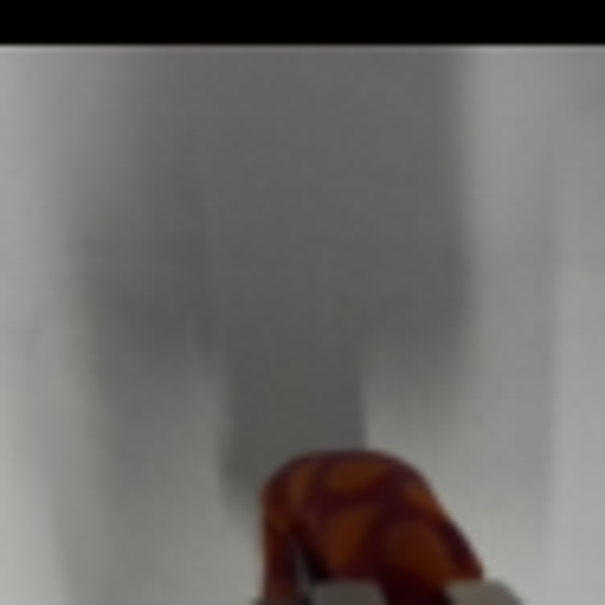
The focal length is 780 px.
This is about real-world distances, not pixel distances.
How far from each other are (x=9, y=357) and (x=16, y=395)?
11 mm

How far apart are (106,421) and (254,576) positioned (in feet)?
0.201

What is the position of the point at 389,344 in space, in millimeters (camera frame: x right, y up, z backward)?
(22, -11, -210)

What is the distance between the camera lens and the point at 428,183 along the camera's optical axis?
208 mm

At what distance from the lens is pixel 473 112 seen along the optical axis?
0.207 m

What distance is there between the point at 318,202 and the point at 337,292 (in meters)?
0.023

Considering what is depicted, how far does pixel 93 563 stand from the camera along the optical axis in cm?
20.8

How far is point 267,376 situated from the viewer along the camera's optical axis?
208 mm

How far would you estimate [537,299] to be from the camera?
213 mm

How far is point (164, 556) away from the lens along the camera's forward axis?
21.0cm

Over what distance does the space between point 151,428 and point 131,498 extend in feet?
0.070

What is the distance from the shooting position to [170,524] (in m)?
0.209

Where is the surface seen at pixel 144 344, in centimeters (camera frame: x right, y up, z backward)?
(-4.2, -1.1, -20.5)

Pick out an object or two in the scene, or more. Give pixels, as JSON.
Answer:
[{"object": "small red ball", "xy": [350, 511]}]

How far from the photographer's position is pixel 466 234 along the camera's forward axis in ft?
0.688
